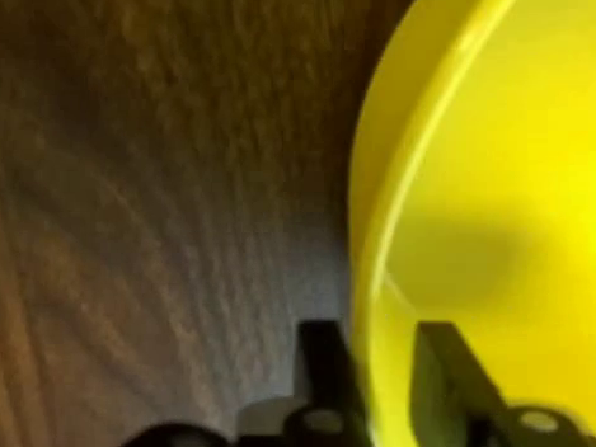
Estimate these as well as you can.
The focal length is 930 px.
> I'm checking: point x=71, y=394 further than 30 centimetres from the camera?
No
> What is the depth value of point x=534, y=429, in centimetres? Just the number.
12.8
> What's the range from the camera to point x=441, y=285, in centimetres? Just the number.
23.5
